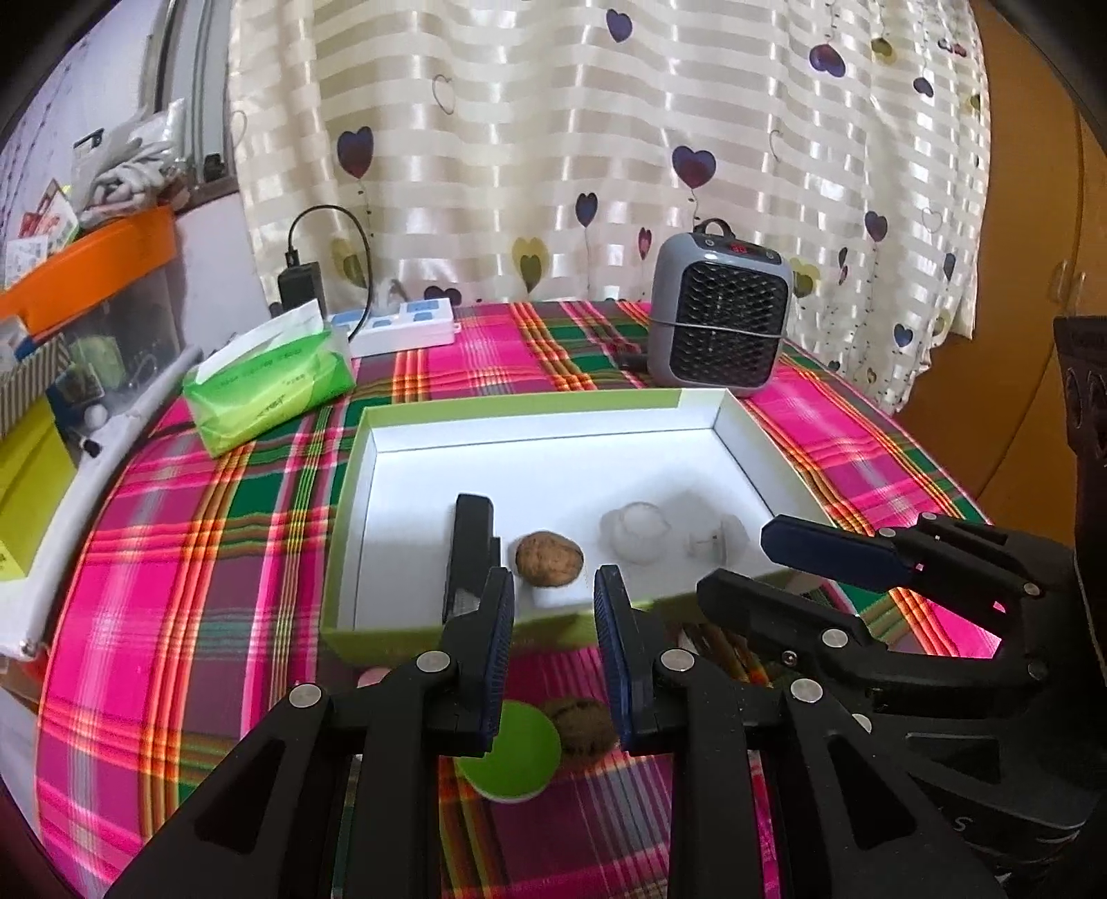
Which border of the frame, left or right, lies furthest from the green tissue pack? right
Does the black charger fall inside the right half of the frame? no
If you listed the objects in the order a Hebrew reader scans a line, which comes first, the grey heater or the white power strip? the grey heater
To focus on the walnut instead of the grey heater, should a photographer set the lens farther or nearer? nearer
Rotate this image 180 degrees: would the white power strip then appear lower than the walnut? yes
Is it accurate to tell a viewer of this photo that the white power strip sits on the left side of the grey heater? yes
